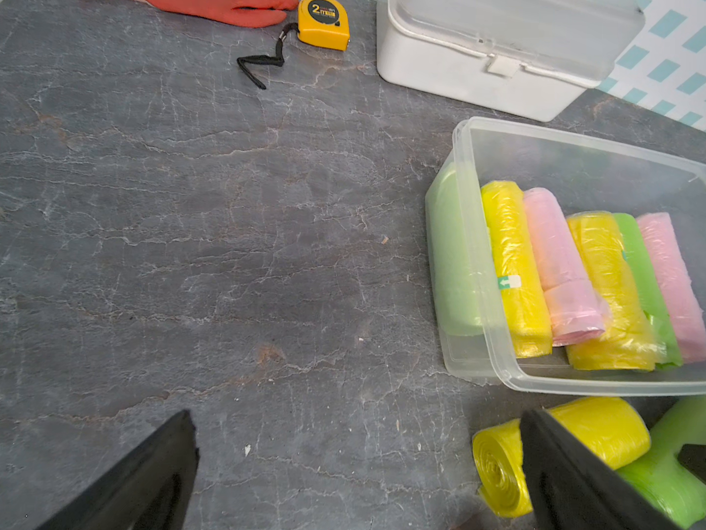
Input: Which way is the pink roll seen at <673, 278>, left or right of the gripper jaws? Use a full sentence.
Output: Relative to my fingers, the pink roll seen at <673, 278> is on my right.
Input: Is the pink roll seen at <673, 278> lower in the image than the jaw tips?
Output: No.
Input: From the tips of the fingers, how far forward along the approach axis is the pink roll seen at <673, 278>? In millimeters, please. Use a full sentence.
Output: In the gripper's forward direction, the gap from the tips to the pink roll seen at <673, 278> measures 217 mm.
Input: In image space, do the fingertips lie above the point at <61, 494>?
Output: Yes.
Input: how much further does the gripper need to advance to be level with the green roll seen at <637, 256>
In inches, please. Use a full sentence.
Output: The approach depth from the fingertips to the green roll seen at <637, 256> is about 8.8 in.
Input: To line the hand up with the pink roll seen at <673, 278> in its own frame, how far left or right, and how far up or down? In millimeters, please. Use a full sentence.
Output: To line the gripper up with the pink roll seen at <673, 278> in its own frame, it should move 318 mm right and 87 mm down.
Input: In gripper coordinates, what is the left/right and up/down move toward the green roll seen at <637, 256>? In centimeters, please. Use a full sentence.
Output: To center the green roll seen at <637, 256> on the tool axis, the gripper moves 27.9 cm right and 6.7 cm down.
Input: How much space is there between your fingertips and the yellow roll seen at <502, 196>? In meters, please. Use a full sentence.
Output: The gap from the gripper tips to the yellow roll seen at <502, 196> is around 0.260 m.
